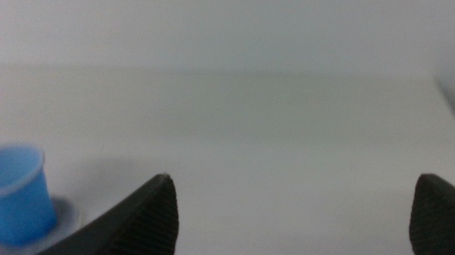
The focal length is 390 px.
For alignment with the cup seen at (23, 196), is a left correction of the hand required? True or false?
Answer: True.
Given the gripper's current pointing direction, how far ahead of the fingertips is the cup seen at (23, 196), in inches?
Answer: About 6.9 in.
